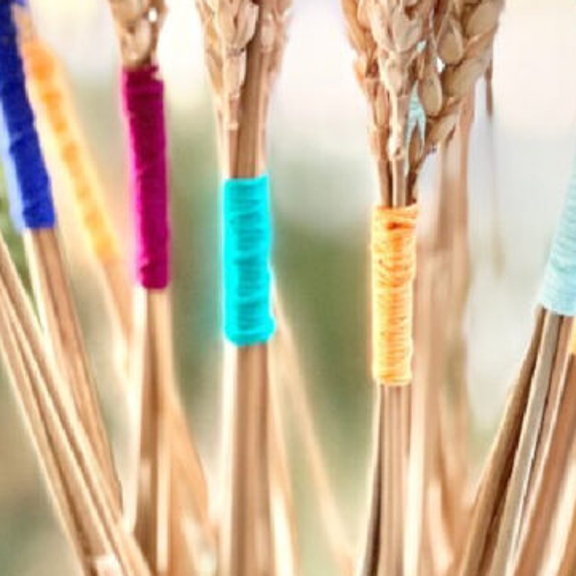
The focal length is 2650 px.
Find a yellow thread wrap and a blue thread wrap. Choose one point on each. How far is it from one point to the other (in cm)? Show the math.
Yellow thread wrap: at (69, 147), depth ~ 53.7 cm
Blue thread wrap: at (15, 114), depth ~ 50.0 cm
Gap in the image plane ~ 0.6 cm
Depth gap = 53.7 - 50.0 = 3.7 cm
Distance = sqrt(gap in the image plane**2 + depth gap**2) = sqrt(0.6**2 + 3.7**2) = 3.7 cm
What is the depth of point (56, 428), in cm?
49.4
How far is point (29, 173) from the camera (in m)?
0.507
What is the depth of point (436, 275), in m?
0.545
